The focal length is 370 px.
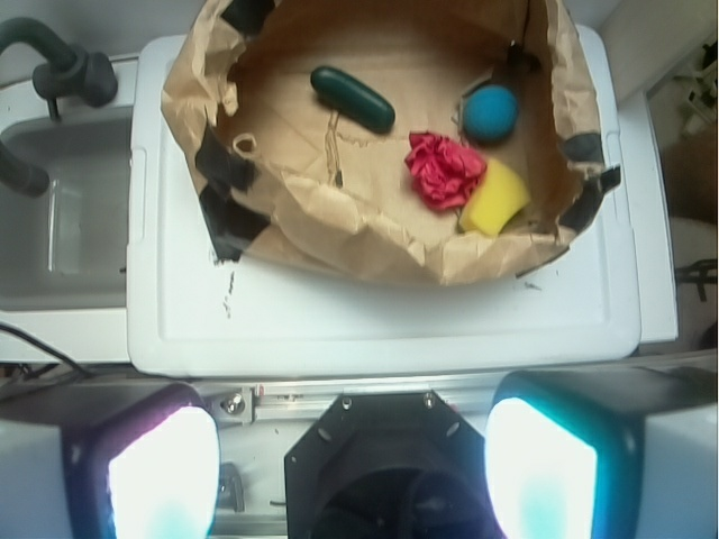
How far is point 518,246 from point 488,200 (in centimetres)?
7.2

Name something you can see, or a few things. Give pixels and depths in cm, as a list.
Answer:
- pickle (353, 97): 29.0 cm

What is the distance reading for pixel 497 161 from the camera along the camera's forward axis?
283 mm

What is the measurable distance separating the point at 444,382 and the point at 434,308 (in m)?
0.06

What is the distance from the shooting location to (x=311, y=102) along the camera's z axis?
1.008 ft

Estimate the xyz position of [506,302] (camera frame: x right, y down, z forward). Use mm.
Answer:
(129, 22, 288)

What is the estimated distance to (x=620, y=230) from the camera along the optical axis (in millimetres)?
293

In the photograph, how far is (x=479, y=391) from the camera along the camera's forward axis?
0.928ft

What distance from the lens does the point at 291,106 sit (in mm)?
307

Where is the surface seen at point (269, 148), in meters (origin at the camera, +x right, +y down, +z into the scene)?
(-0.059, -0.104, 0.302)

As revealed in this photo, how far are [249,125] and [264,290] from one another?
13.8 centimetres

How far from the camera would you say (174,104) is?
20.6cm

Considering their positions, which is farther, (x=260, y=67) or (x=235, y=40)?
(x=260, y=67)

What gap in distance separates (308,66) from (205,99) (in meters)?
0.14

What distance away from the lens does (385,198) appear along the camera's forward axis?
0.30 meters

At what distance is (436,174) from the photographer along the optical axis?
0.887 feet

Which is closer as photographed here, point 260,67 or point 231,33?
point 231,33
